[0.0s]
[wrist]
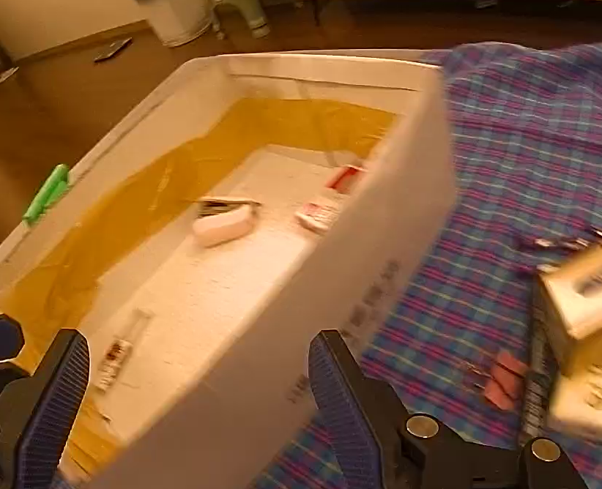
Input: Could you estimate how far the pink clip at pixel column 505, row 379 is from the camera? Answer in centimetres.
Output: 24
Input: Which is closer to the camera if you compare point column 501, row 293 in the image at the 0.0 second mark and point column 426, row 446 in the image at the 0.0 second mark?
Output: point column 426, row 446 in the image at the 0.0 second mark
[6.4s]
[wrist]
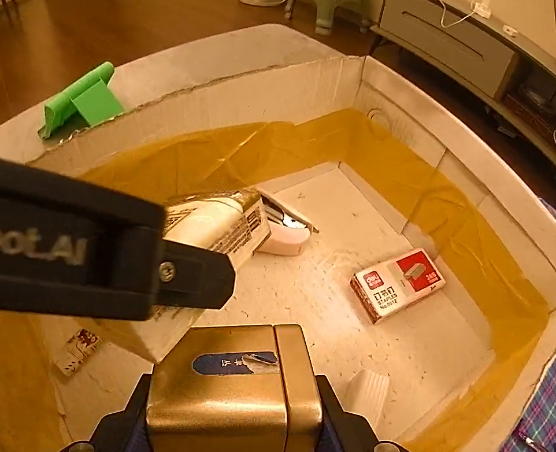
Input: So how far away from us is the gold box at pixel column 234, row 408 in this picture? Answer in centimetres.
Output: 9
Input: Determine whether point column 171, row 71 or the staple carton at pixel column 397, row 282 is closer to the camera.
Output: staple carton at pixel column 397, row 282
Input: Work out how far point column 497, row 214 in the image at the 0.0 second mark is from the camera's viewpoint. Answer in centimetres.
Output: 33
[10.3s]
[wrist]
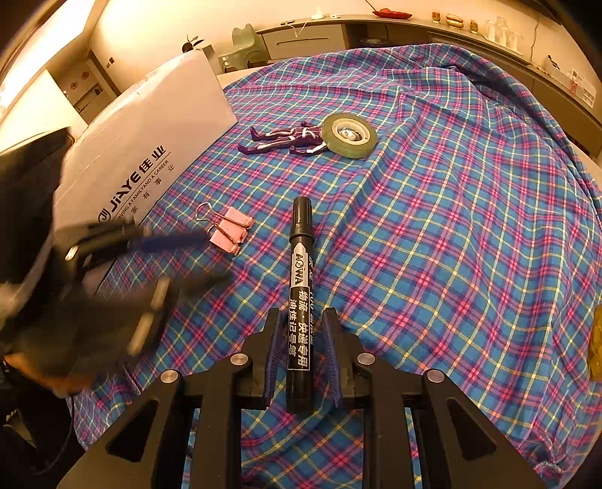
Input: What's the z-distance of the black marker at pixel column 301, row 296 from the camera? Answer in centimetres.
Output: 12
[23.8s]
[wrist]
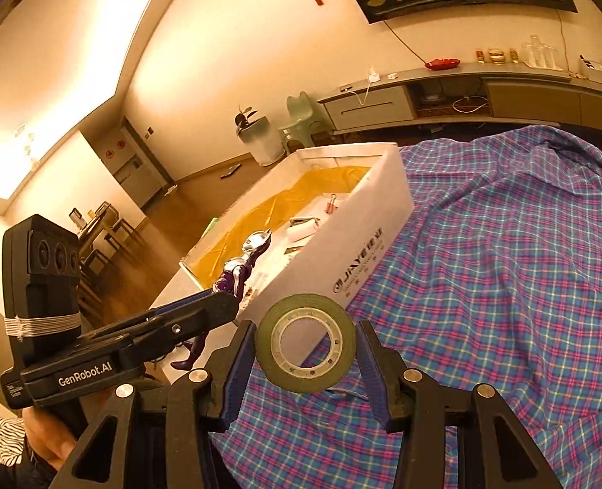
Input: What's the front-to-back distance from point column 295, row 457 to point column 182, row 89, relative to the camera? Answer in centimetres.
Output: 216
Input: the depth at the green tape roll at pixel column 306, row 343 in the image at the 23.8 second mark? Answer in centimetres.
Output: 28
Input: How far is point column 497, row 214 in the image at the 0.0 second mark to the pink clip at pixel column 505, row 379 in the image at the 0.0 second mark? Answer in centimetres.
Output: 13
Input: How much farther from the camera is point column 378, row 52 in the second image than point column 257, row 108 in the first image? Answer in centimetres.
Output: 121
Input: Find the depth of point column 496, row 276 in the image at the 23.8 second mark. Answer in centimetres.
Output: 24
